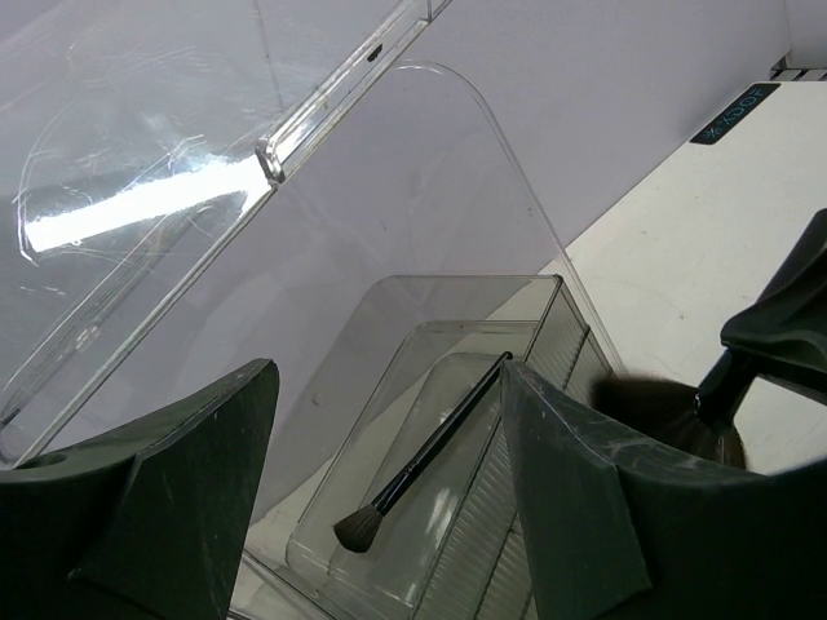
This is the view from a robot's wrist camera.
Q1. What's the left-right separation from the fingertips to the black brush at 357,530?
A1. left: 0.026 metres

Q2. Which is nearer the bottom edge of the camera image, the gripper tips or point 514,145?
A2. the gripper tips

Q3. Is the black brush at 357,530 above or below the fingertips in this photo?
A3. below

